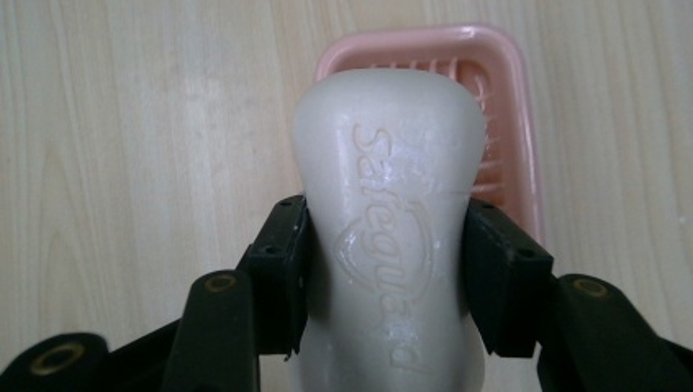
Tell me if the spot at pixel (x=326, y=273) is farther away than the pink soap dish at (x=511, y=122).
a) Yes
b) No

b)

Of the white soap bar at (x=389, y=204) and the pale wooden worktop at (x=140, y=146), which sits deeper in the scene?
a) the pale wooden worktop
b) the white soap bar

a)

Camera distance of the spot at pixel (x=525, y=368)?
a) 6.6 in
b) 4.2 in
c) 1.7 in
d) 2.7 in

a)

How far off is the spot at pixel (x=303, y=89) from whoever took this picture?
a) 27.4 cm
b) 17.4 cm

b)

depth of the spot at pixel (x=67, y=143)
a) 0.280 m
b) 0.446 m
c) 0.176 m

c)

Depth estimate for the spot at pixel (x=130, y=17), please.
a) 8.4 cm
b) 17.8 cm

b)

